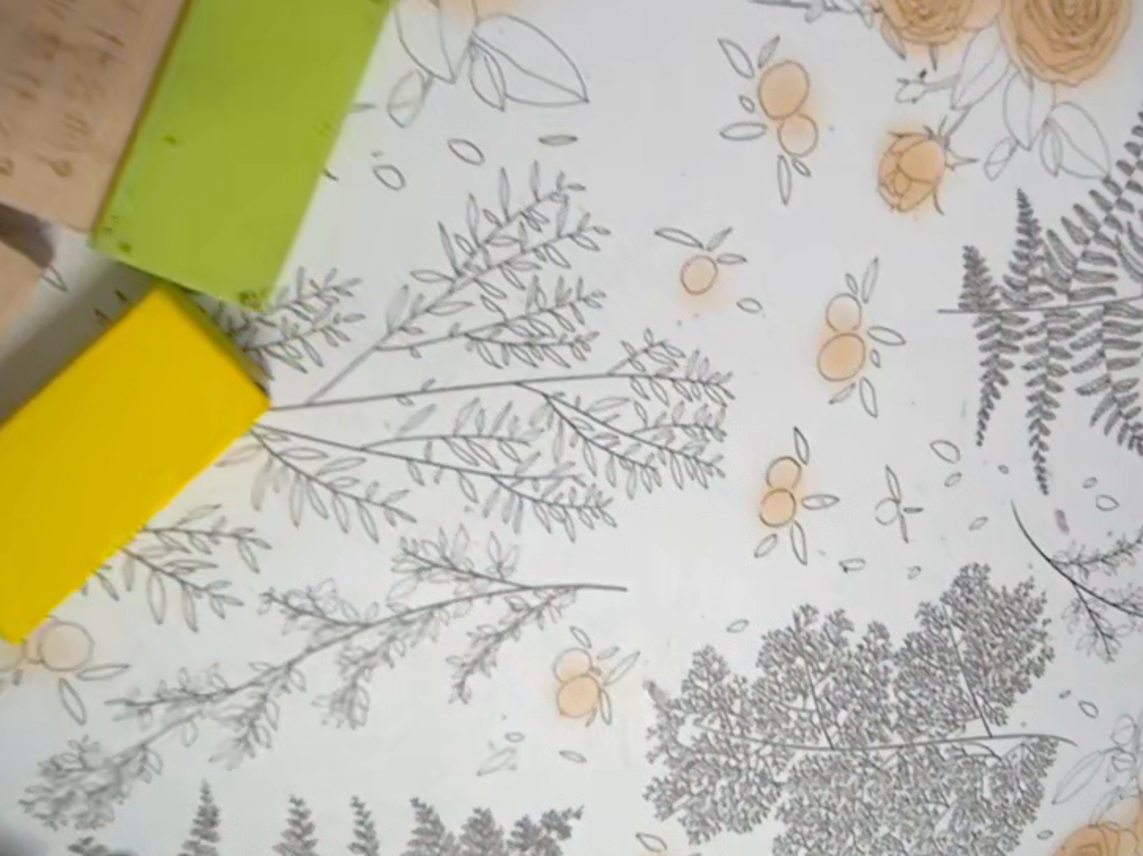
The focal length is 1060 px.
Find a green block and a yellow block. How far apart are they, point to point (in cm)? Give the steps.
Green block: at (289, 3), depth: about 17.9 cm
Yellow block: at (37, 509), depth: about 18.2 cm
Difference across the image: about 9.2 cm
Depth difference = 18.2 - 17.9 = 0.3 cm
Distance = sqrt(difference across the image^2 + depth difference^2) = sqrt(9.2^2 + 0.3^2) = 9.2 cm
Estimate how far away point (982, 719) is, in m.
0.290
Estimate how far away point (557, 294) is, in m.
0.221
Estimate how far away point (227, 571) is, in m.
0.208
